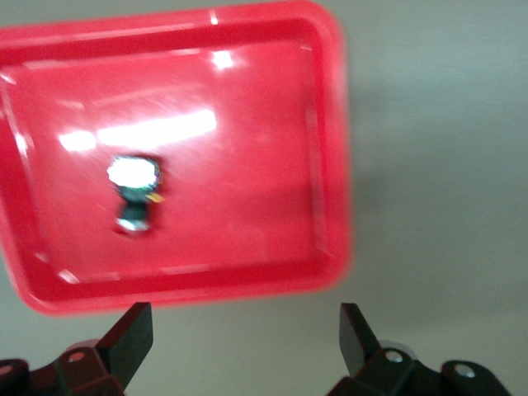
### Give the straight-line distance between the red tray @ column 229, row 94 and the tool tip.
~21.4 centimeters.

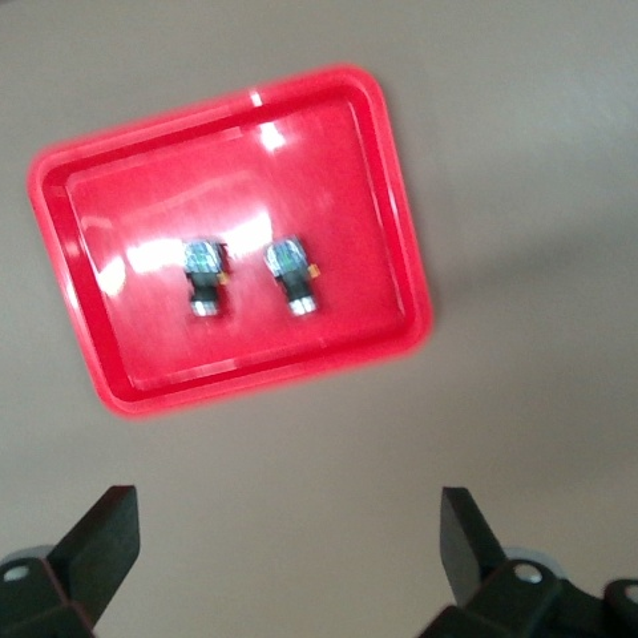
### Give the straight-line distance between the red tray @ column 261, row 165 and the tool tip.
~38.7 centimeters.

